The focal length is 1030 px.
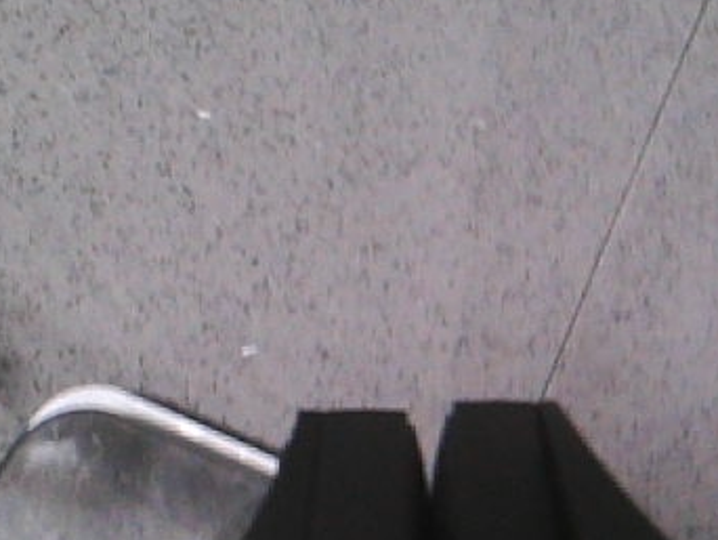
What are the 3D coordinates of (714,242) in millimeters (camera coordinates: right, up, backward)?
(126, 10, -362)

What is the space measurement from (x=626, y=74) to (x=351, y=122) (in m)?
0.108

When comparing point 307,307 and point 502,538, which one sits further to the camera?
point 307,307

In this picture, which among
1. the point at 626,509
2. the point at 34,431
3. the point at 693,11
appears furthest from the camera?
the point at 693,11

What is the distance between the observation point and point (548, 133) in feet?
1.248

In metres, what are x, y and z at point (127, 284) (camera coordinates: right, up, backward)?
(-0.079, -0.005, -0.358)

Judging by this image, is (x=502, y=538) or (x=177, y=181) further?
(x=177, y=181)

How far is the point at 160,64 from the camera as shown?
395 millimetres

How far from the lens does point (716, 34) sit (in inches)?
15.62

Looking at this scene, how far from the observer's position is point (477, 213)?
0.368 m

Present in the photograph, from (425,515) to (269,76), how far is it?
0.315 meters

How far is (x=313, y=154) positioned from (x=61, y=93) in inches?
3.86

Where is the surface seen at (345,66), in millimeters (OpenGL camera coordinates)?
(-5, 78, -394)

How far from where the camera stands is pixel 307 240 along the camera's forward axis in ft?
1.197

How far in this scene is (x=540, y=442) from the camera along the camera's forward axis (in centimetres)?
10.3

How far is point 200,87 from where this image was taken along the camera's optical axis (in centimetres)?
39.1

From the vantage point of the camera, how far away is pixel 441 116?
384mm

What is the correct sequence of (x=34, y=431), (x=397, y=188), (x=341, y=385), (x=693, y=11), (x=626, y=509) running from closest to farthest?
(x=626, y=509) → (x=34, y=431) → (x=341, y=385) → (x=397, y=188) → (x=693, y=11)

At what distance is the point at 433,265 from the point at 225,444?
0.318ft

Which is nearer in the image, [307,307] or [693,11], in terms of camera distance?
[307,307]

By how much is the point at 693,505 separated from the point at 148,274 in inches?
7.66

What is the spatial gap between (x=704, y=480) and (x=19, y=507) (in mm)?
205

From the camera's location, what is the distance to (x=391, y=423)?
0.344ft
